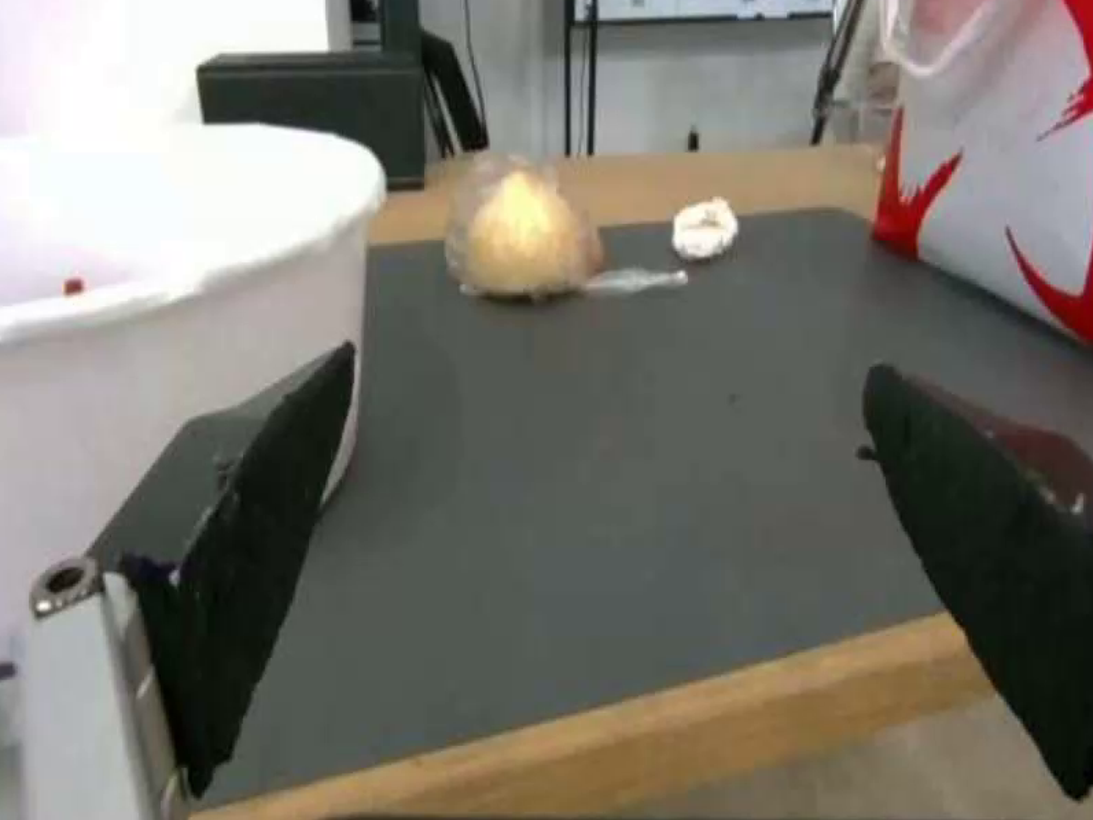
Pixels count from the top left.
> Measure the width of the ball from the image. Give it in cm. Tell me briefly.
9.5 cm, roughly.
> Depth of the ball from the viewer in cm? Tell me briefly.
Around 41.9 cm.
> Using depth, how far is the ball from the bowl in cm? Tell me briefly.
Straight line: 27.8 cm.
